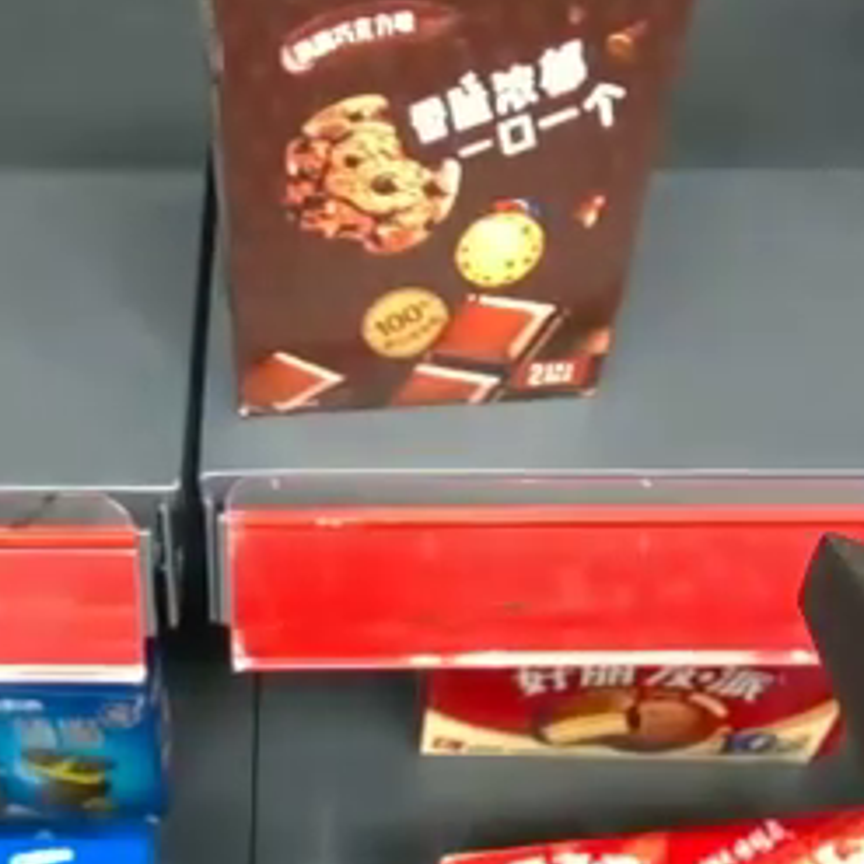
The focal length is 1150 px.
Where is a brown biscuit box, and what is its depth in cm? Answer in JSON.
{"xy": [435, 96], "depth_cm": 23.0}
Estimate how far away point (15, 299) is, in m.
0.325
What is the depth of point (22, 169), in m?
0.367
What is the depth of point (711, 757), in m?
0.702
